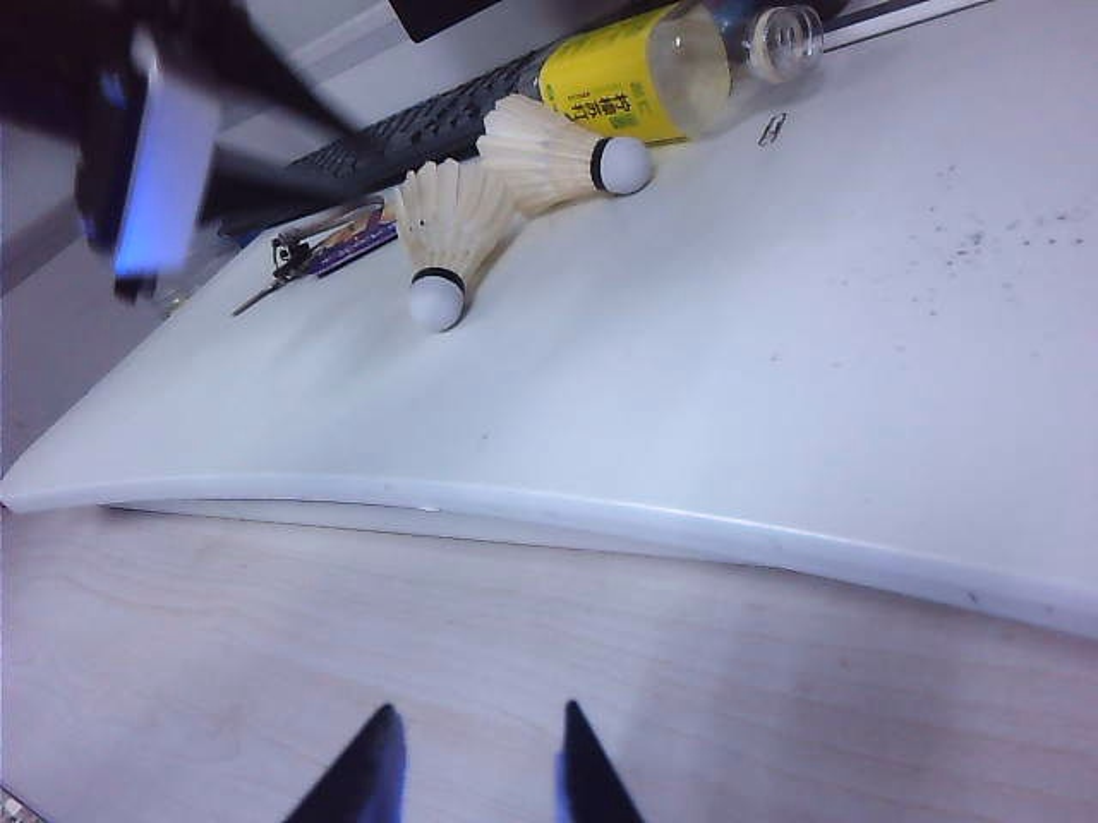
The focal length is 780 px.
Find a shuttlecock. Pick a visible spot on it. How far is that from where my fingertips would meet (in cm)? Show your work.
Where the fingertips would meet: at (486, 712), depth ≈ 9.6 cm
Shuttlecock: at (551, 162), depth ≈ 39.5 cm
Ahead = object depth - fingertip depth = 39.5 - 9.6 = 29.9 cm
Right of the fingertips ≈ 0.5 cm
Down from the fingertips ≈ -16.2 cm
Straight-line distance = sqrt(ahead^2 + right^2 + down^2) = sqrt(29.9^2 + 0.5^2 + (-16.2)^2) = 34.0 cm
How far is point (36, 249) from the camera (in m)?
0.808
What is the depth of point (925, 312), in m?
0.229
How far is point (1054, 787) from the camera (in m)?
0.180
